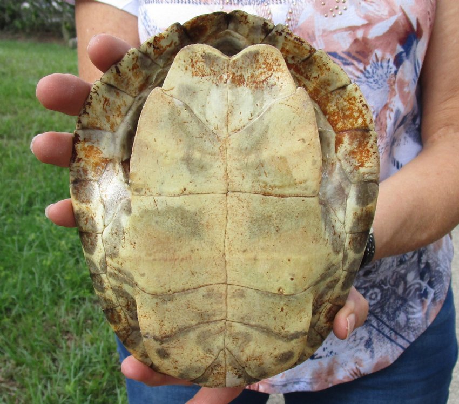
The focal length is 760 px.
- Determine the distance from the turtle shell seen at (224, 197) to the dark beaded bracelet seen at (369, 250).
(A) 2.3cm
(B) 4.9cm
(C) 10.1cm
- C
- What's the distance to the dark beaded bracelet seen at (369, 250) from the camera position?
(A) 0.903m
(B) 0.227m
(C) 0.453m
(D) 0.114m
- C
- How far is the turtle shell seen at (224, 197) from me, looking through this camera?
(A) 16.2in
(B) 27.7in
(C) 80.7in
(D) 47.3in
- A
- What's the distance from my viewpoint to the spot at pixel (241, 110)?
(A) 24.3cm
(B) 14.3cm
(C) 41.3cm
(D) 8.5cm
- C
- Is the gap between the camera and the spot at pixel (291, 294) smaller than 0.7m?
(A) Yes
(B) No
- A
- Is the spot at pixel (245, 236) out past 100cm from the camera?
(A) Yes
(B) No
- B
